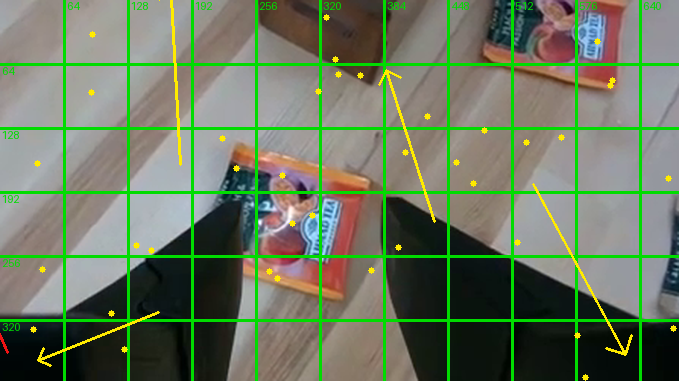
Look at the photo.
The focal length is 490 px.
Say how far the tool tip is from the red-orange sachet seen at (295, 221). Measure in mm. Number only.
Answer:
145
